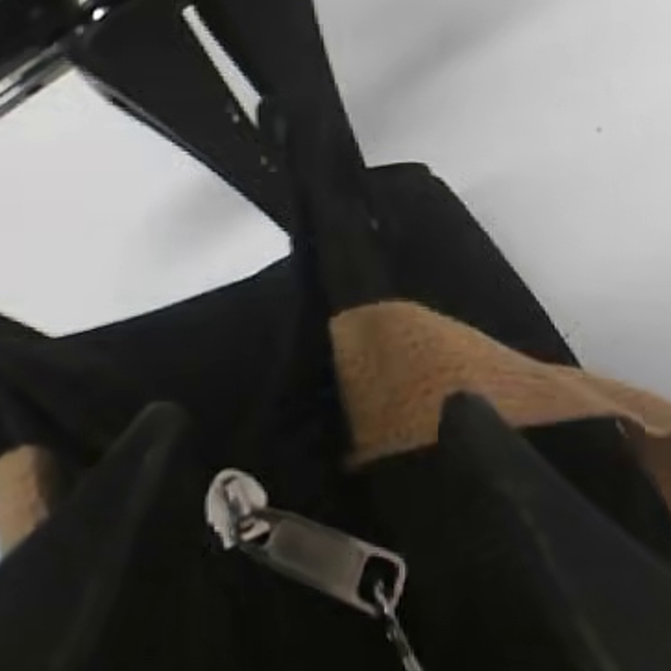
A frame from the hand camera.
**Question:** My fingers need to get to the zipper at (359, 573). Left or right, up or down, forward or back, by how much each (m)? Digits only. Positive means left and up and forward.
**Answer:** (-0.006, -0.012, -0.006)

